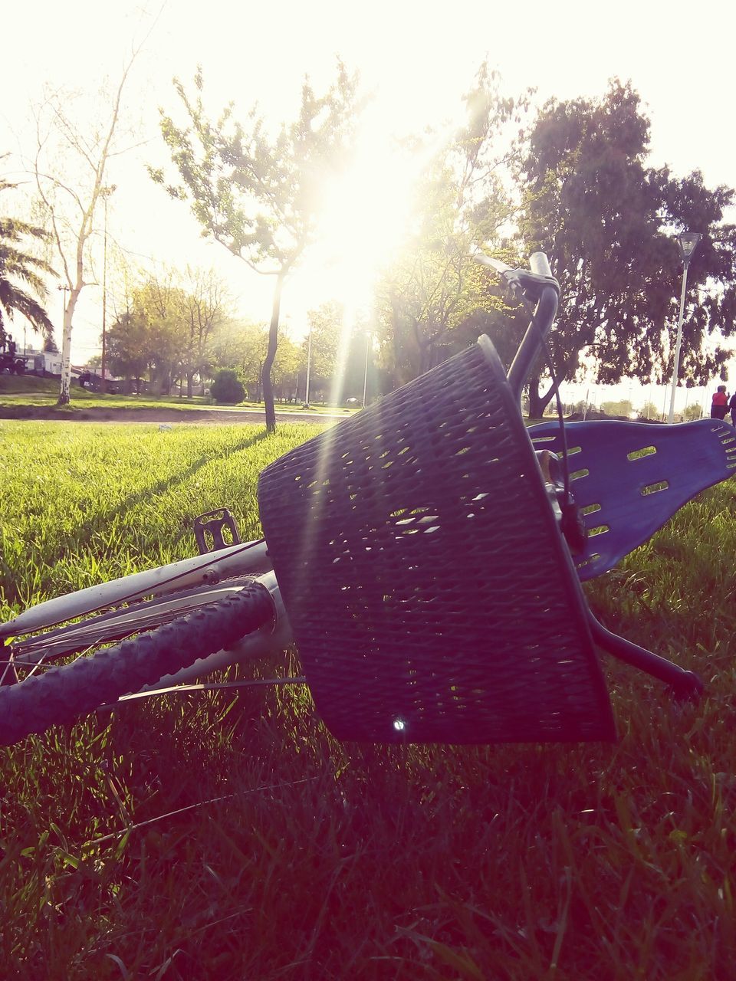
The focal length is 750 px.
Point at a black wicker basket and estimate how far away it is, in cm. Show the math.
Location: (435, 570)
Opposite edges: (373, 408), (497, 741)
Size in pixels = sqrt((497 - 373)^2 + (741 - 408)^2) = 355 px
Physical size: about 34.9 cm
Distance = focal length * physical size / size in pixels = 750 * 34.9 / 355 = 73.7 cm
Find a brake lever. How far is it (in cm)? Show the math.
Location: (520, 276)
Opposite edges: (473, 257), (558, 290)
Size in pixels = sqrt((558 - 473)^2 + (290 - 257)^2) = 91 px
Physical size: about 9.2 cm
Distance = focal length * physical size / size in pixels = 750 * 9.2 / 91 = 75.8 cm
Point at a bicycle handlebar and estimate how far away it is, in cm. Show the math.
Location: (543, 311)
Opposite edges: (520, 398), (533, 252)
Size in pixels = sqrt((533 - 520)^2 + (398 - 252)^2) = 147 px
Physical size: about 14.3 cm
Distance = focal length * physical size / size in pixels = 750 * 14.3 / 147 = 73.0 cm
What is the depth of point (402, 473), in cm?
73.5
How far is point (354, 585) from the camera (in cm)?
77.4
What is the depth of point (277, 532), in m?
0.853
